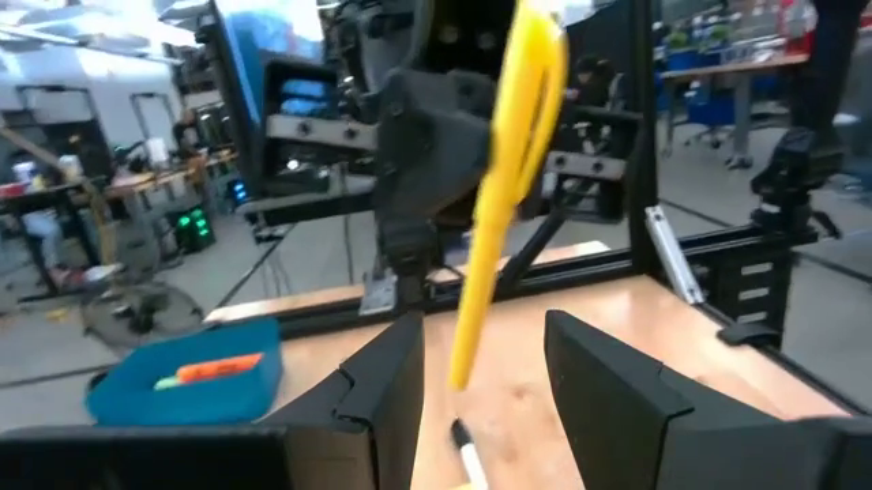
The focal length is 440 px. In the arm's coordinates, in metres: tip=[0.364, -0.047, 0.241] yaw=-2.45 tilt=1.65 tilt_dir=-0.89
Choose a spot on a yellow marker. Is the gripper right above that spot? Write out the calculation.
Yellow marker: at (507, 164)
Spot straight below the gripper: below the picture
Gap right in the picture ≈ 0.016 m
Gap up in the picture ≈ 0.038 m
Picture right, in the arm's axes = (cos(yaw), sin(yaw)) = (cos(-2.45), sin(-2.45)) = (-0.770, -0.638)
Picture up, in the arm's axes = (-sin(yaw), cos(yaw)) = (0.638, -0.770)
Move = gap right · picture right + gap up · picture up = 0.016 · (-0.770, -0.638) + 0.038 · (0.638, -0.770) = (0.012, -0.039) m
Target = tip + move = (0.364, -0.047) + (0.012, -0.039) = (0.376, -0.086) m
Length of the move = √(0.012² + (-0.039)²) = 0.041 m
Lined up (within 0.02 m)? 0.041 ≥ 0.02, so no
